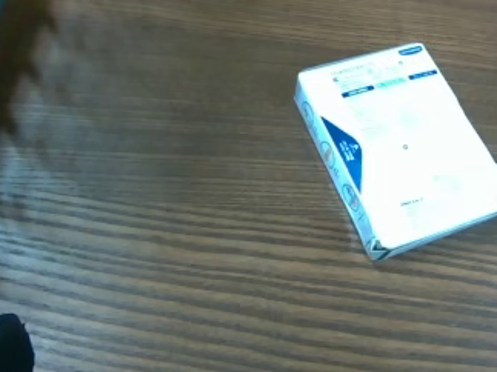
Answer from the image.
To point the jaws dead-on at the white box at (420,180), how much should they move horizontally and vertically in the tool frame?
6.5 centimetres right, then 4.5 centimetres down.
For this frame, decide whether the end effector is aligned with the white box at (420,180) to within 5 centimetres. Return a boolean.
False
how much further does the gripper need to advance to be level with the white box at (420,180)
15.0 centimetres.
